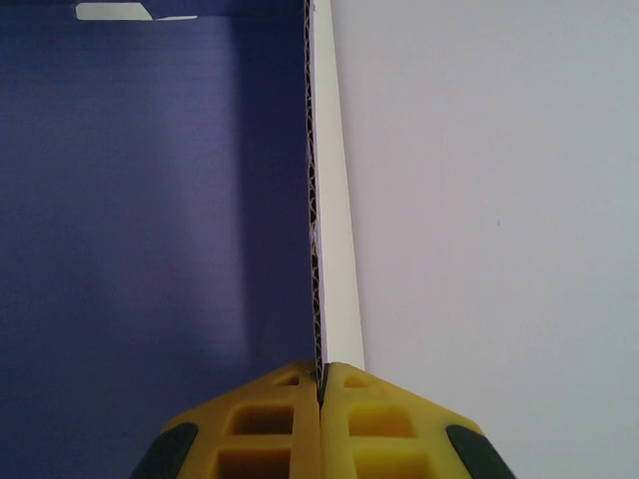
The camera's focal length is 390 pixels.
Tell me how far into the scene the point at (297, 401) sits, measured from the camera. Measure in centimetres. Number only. 7.2
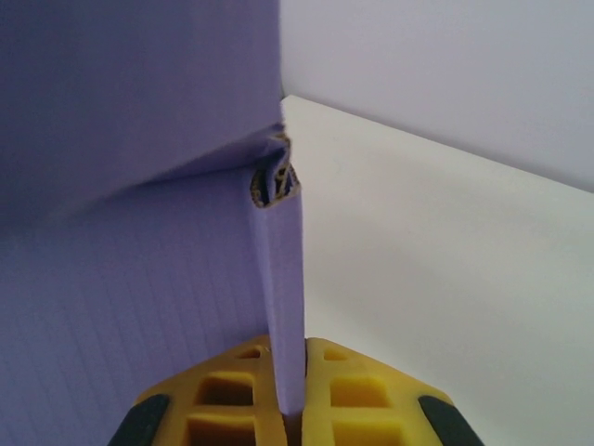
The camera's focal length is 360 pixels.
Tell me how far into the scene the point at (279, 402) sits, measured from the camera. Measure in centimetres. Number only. 6.2
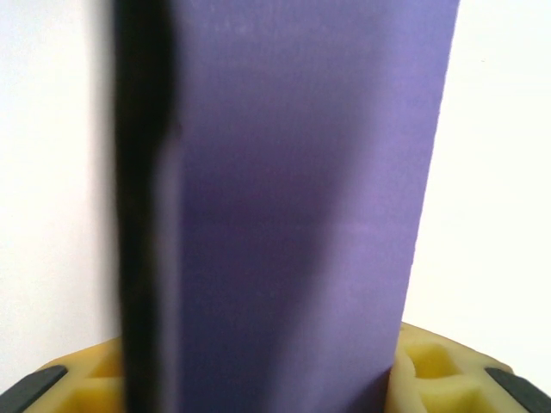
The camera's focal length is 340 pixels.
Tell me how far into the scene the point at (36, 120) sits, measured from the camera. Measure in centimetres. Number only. 27.2
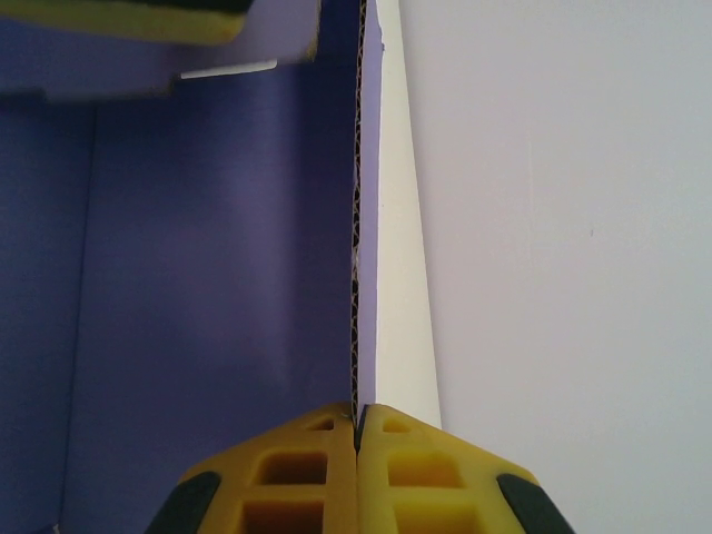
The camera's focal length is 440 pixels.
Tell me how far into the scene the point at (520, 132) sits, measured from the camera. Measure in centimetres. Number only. 43.4
